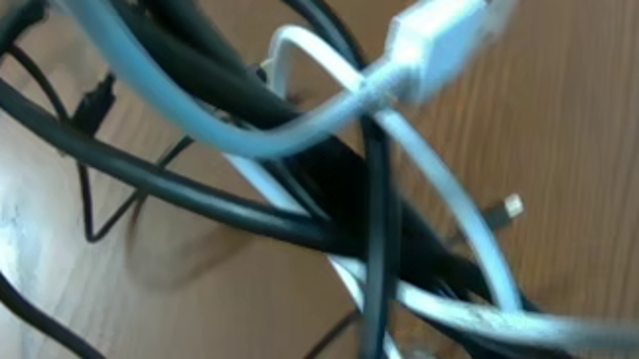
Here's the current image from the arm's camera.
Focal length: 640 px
(1) I want to know how far the point at [292, 296] is from the camera.
A. 16 in B. 34 in C. 8 in D. 71 in
Solution: A
(2) Report the point-to-point distance between the point at [121, 292] and the point at [586, 251].
A. 9 in B. 13 in
Solution: B
(3) How far away from the viewer does the point at [192, 267] sit?
A. 28 in B. 9 in C. 16 in D. 5 in
Solution: C
(4) How far away does the point at [586, 251] sit from the point where this was shot?
A. 29 in B. 12 in C. 46 in D. 19 in
Solution: D
